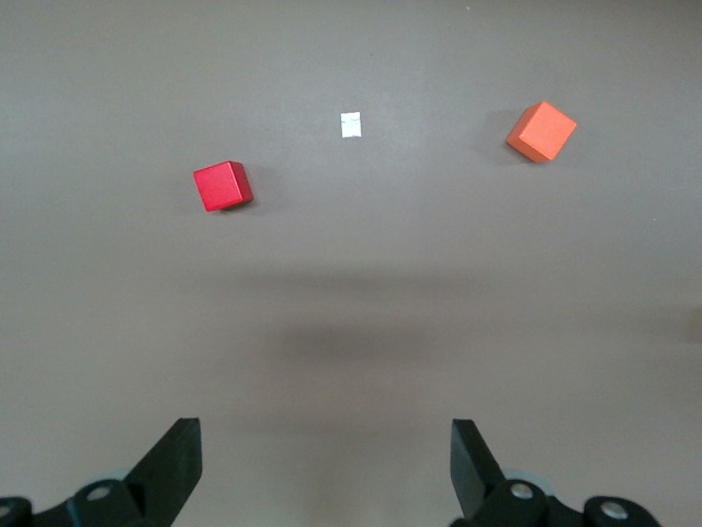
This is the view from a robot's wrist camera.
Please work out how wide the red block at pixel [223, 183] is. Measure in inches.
2.3 in

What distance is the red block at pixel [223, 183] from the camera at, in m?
0.505 m

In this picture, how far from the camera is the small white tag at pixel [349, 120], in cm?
53.6 cm

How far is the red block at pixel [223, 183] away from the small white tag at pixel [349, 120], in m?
0.175 m

